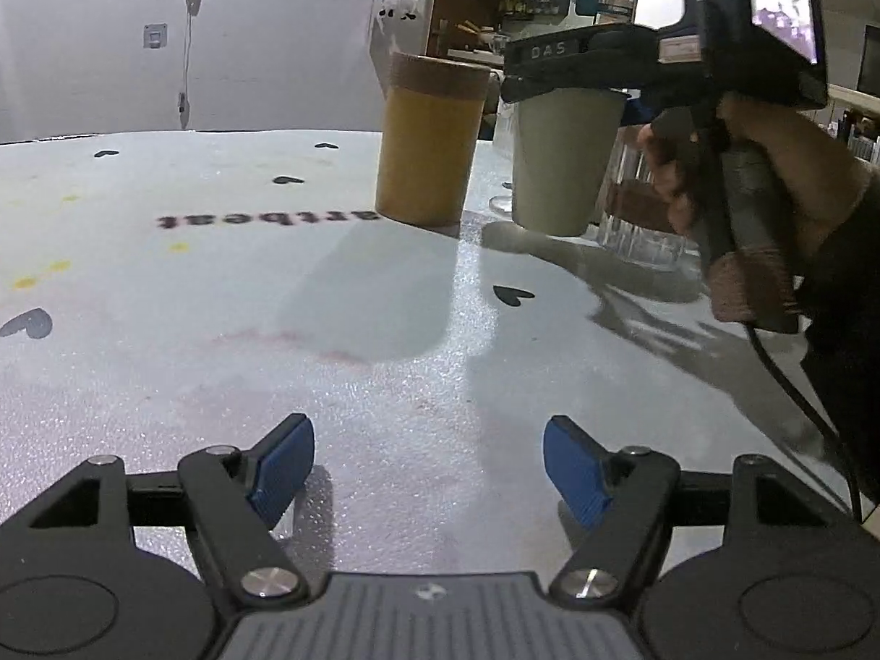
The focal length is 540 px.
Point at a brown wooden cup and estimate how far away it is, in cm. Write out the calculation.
Position in the image: (431, 141)
Edges: (382, 134), (474, 151)
Span in the image = sqrt((474 - 382)^2 + (151 - 134)^2) = 94 px
Actual span ≈ 6.8 cm
Depth = focal length * actual span / span in the image = 540 * 6.8 / 94 = 39.1 cm
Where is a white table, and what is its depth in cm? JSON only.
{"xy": [142, 336], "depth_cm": 20.9}
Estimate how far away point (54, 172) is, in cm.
41.4
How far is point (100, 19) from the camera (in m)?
0.93
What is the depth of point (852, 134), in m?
1.26
